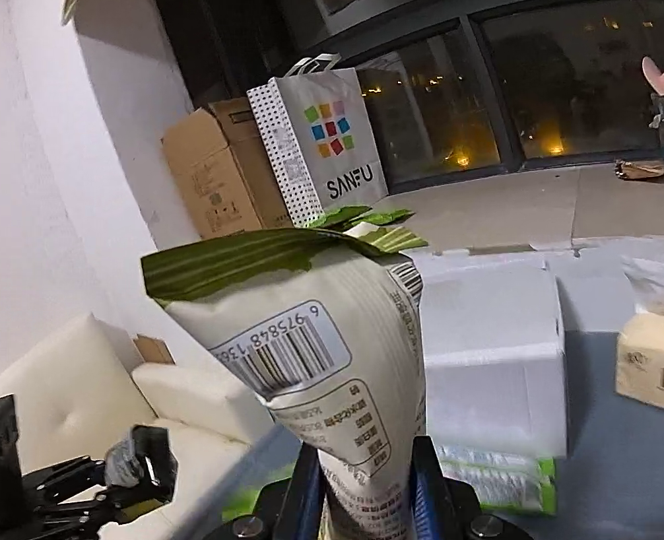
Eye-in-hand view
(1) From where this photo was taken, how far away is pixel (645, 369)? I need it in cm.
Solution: 28.8
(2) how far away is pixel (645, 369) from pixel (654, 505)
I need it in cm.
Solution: 13.2
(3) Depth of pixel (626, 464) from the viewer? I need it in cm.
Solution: 25.3
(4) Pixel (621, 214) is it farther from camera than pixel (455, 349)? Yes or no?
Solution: yes
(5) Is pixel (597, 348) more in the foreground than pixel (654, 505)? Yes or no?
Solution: no
